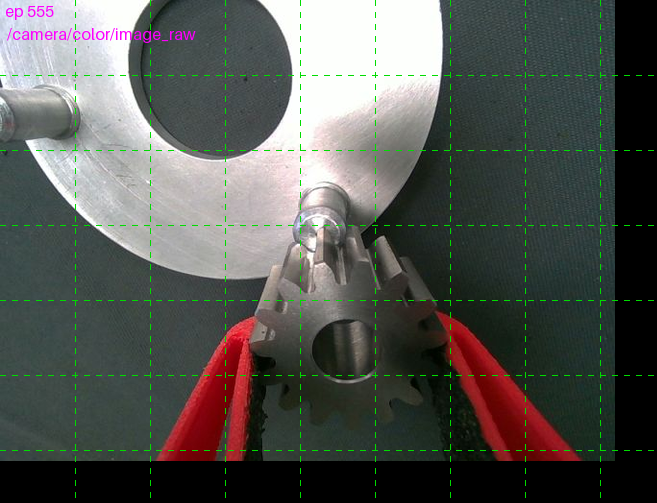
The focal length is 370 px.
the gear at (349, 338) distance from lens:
8.8 cm.
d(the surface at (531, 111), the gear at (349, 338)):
8.8 cm.
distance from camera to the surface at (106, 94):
11.4 cm.
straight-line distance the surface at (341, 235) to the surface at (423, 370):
3.7 cm.
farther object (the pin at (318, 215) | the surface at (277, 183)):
The surface at (277, 183).
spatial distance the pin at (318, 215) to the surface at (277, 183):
2.9 cm.
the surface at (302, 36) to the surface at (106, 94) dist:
6.3 cm.
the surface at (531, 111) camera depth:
11.1 cm.
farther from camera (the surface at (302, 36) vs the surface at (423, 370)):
The surface at (302, 36).
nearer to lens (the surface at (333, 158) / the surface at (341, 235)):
The surface at (341, 235).
